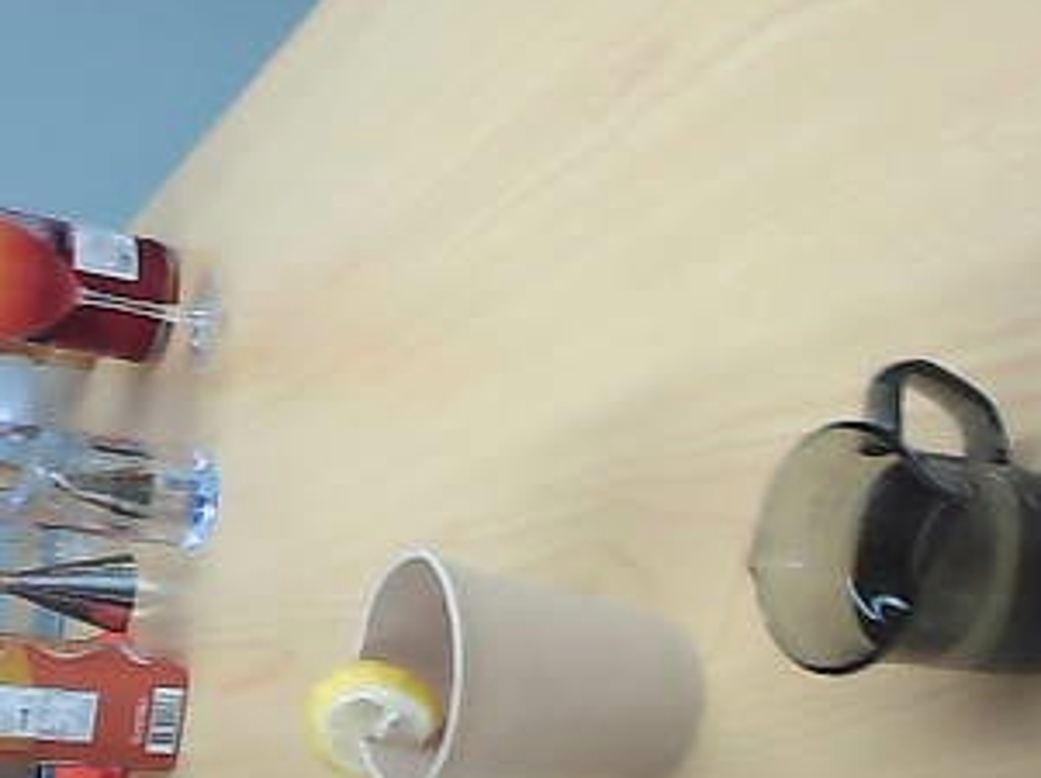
From the camera's view, compared with the paper cup, is the lemon slice right or left?
A) left
B) right
A
Would you say the lemon slice is wider than 1.1 centimeters?
A) No
B) Yes
B
